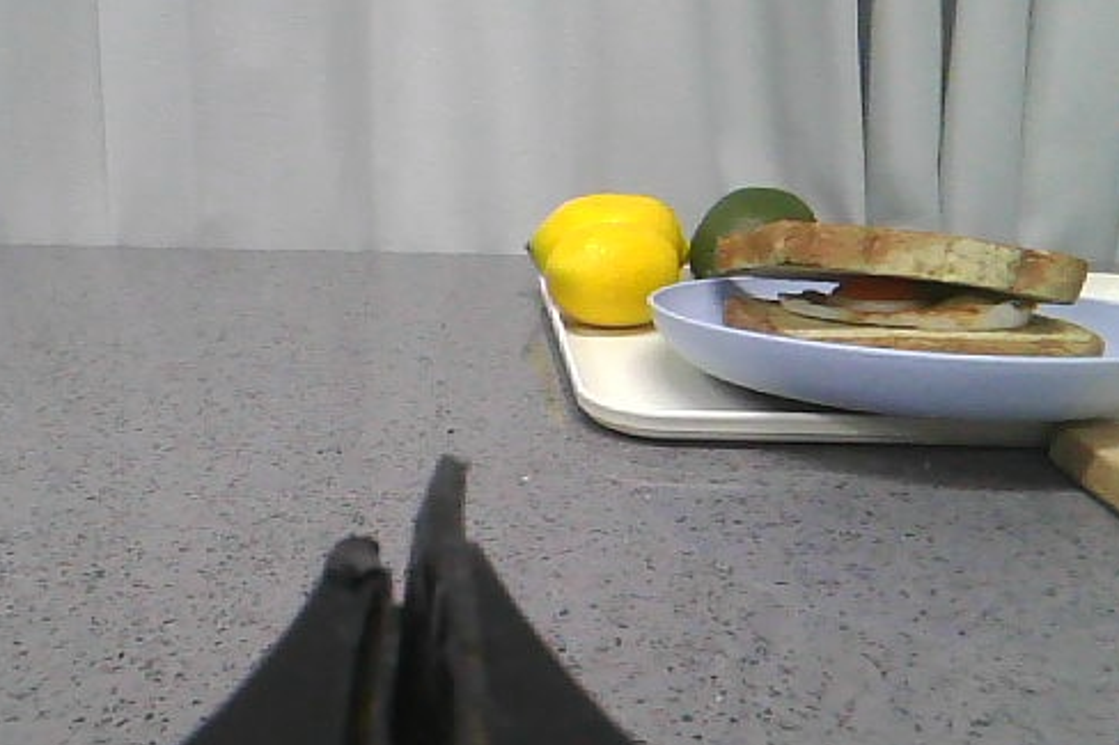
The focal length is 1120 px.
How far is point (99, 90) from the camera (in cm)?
75.4
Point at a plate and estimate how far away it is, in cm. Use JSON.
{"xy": [858, 379], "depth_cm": 41.2}
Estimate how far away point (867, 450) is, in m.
0.45
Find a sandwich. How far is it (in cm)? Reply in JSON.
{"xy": [913, 289], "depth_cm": 48.9}
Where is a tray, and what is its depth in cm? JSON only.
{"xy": [634, 386], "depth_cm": 51.5}
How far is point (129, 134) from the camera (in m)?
0.76
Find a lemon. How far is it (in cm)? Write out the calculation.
Location: (604, 271)
Endpoints: (544, 275), (679, 275)
Size in the image = 679 − 544 = 135 px
True size ≈ 7.1 cm
Depth = focal length × true size ÷ size in the image = 1120 × 7.1 ÷ 135 = 58.9 cm
